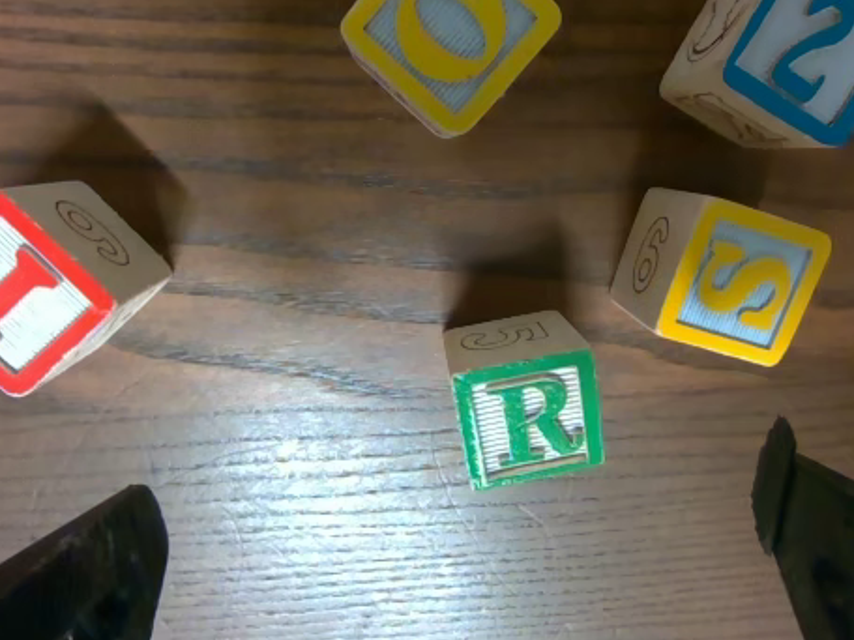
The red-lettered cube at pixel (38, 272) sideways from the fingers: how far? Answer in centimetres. 7.6 cm left or so.
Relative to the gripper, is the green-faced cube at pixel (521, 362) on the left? no
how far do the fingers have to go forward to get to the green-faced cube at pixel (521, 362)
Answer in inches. Roughly 1.4 in.
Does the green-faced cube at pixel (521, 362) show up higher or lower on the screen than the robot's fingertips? In the 2D image, the green-faced cube at pixel (521, 362) appears higher than the robot's fingertips.
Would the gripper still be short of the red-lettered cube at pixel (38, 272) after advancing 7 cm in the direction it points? no
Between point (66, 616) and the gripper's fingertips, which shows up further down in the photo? Point (66, 616) is further down in the photo.
